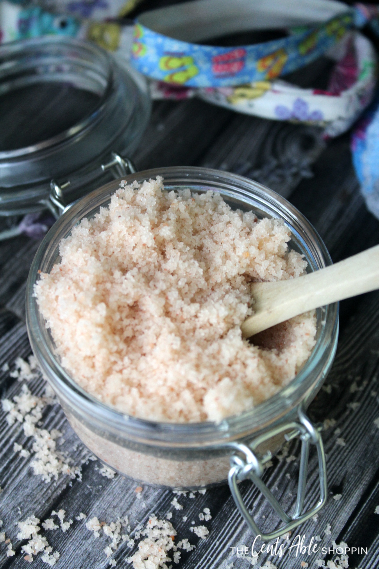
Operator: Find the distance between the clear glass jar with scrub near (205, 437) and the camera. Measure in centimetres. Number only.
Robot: 21.6
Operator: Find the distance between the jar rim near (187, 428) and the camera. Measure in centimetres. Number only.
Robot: 21.4
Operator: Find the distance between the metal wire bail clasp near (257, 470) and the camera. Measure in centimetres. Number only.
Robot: 21.5
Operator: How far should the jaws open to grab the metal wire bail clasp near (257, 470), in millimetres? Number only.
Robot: 33
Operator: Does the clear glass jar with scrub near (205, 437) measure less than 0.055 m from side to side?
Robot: No.
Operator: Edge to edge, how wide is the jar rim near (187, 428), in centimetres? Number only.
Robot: 9.7
